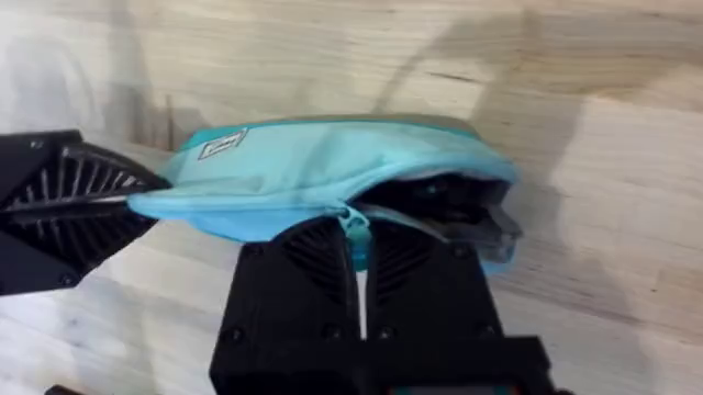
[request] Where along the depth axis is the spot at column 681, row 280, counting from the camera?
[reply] 24.9 cm
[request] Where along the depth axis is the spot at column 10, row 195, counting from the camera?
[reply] 21.0 cm
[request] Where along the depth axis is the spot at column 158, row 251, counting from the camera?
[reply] 35.5 cm
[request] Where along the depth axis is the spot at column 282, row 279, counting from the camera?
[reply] 13.6 cm
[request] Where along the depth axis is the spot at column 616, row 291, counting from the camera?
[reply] 26.1 cm
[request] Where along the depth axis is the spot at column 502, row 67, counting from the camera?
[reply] 24.9 cm
